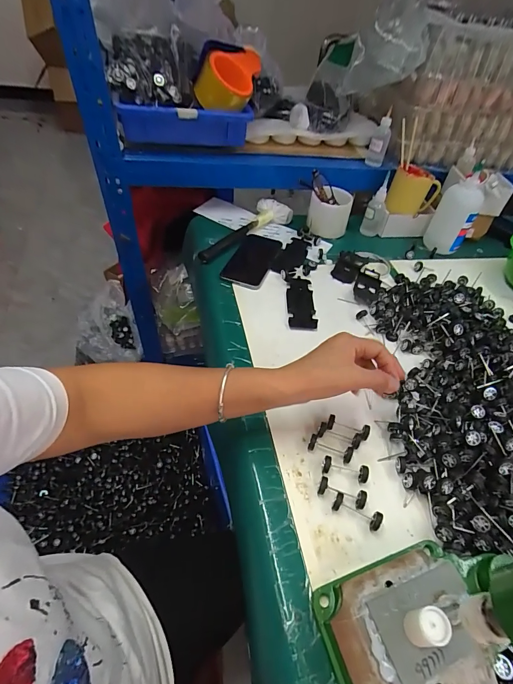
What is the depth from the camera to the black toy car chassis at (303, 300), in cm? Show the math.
Edge pixels: (299, 277), (303, 330)
Real size parallel to the image plane ≈ 9.2 cm
Size in pixels = sqrt((303 - 299)^2 + (330 - 277)^2) = 53 px
Focal length ≈ 350 px
Distance = focal length * real size / size in pixels = 350 * 9.2 / 53 = 60.8 cm
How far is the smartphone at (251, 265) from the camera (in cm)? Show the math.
Edge pixels: (264, 237), (237, 284)
Real size parallel to the image plane ≈ 10.3 cm
Size in pixels = sqrt((264 - 237)^2 + (284 - 237)^2) = 54 px
Distance = focal length * real size / size in pixels = 350 * 10.3 / 54 = 66.8 cm
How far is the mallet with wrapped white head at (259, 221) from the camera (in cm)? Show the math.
Edge pixels: (197, 256), (291, 209)
Real size parallel to the image plane ≈ 21.4 cm
Size in pixels = sqrt((291 - 197)^2 + (256 - 209)^2) = 105 px
Distance = focal length * real size / size in pixels = 350 * 21.4 / 105 = 71.3 cm
